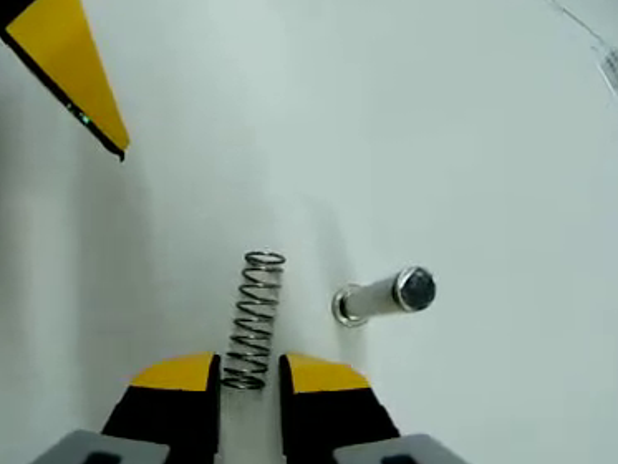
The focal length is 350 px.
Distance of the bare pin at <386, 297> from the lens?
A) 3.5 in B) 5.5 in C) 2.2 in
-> A
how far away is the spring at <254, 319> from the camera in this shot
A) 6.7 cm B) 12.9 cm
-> B
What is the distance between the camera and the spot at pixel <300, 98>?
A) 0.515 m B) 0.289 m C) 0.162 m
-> C
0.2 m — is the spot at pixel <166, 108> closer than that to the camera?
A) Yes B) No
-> A
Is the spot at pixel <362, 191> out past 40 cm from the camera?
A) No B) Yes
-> A
